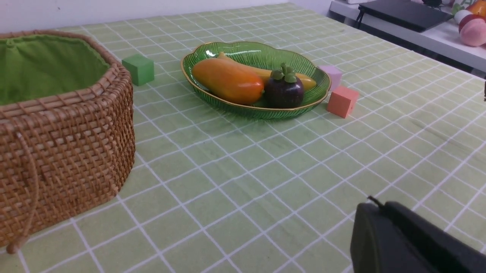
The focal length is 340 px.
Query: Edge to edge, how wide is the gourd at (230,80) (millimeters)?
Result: 63
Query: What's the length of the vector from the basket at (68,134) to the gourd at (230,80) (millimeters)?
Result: 287
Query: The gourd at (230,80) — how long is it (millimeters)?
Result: 126
